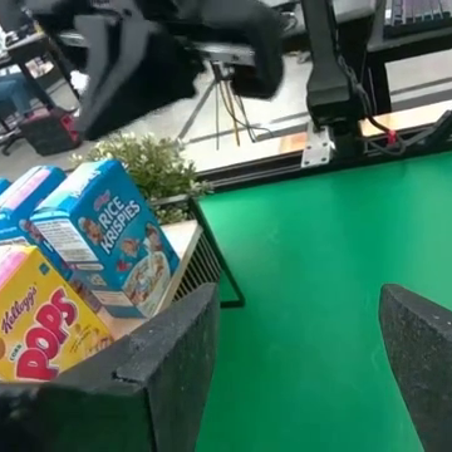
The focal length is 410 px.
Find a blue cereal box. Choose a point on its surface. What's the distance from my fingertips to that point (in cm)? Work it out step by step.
Where the fingertips would meet: pixel (301, 301), depth ≈ 11.0 cm
Blue cereal box: pixel (93, 219), depth ≈ 29.7 cm
Forward = object depth - fingertip depth = 29.7 - 11.0 = 18.7 cm
Right of the fingertips ≈ -13.5 cm
Down from the fingertips ≈ -2.7 cm
Distance = sqrt(forward^2 + right^2 + down^2) = sqrt(18.7^2 + (-13.5)^2 + (-2.7)^2) = 23.2 cm
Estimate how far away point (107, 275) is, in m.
0.311
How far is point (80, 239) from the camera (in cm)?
29.0
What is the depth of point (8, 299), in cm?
23.8
